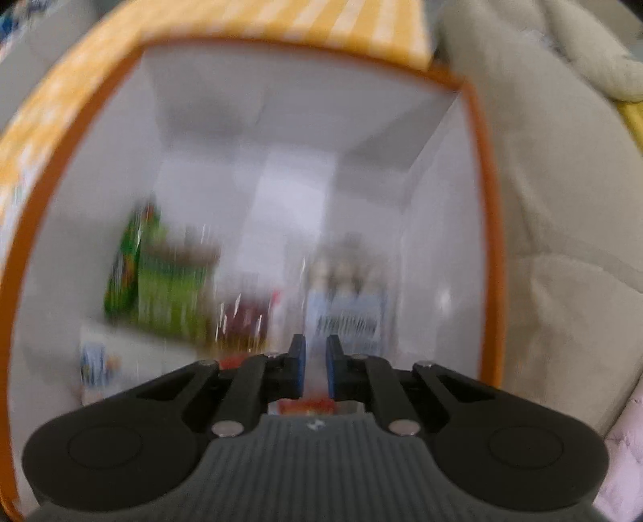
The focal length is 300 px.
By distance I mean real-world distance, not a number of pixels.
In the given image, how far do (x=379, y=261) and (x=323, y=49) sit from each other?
15.1 cm

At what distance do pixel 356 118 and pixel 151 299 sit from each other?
0.18 meters

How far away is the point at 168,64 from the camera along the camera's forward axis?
148mm

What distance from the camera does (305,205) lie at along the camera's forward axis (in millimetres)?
225

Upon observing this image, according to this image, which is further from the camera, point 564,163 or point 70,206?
point 564,163

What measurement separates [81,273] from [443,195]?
0.731 ft

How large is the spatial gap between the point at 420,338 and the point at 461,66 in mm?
701

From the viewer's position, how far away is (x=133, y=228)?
0.598 ft

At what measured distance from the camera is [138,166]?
18.7cm

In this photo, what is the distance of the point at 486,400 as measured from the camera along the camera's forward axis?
0.204 ft

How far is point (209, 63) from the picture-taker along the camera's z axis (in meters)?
0.15

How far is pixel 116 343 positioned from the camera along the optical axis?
0.15 m

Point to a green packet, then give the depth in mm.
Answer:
[161,277], 168 mm

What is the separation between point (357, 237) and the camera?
223mm

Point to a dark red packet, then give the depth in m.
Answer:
[241,321], 0.178 m

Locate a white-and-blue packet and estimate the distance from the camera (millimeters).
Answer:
(97,361), 138 millimeters

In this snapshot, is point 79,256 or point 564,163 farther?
point 564,163

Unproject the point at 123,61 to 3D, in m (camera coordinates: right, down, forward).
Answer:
(-0.121, -0.130, 0.122)

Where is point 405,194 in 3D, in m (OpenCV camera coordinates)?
(0.071, -0.061, 0.230)

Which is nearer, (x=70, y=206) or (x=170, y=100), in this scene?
(x=70, y=206)
